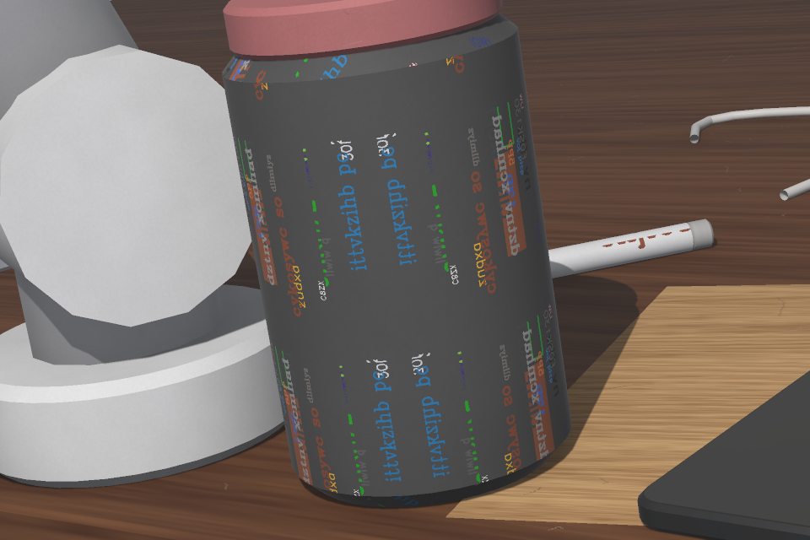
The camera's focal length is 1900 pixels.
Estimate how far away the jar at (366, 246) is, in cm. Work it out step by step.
Physical span ≈ 8.5 cm
Edge pixels: (256, 262), (543, 223)
Span in the image = √((543 - 256)² + (262 - 223)²) = 290 px
Depth = focal length × physical span / span in the image = 1900 × 8.5 / 290 = 55.7 cm
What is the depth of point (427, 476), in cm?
54.6
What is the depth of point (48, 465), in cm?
61.0
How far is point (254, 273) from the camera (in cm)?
84.2
